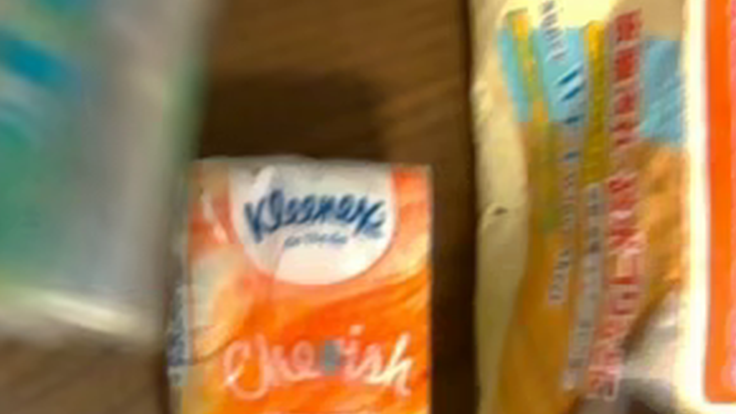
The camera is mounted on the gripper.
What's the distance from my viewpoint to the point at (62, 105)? Around 14.7 cm.
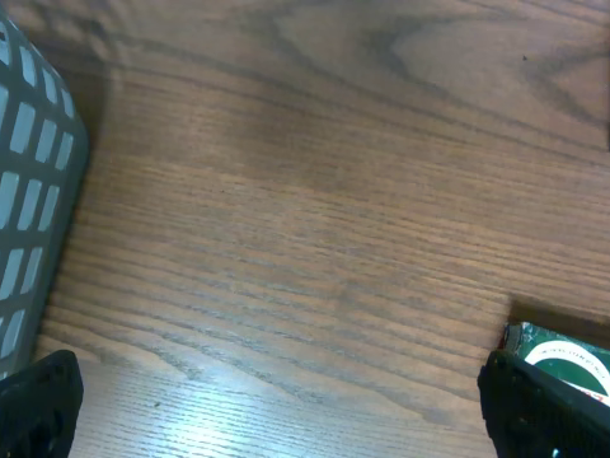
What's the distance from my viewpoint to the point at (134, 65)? Around 28.2 cm.
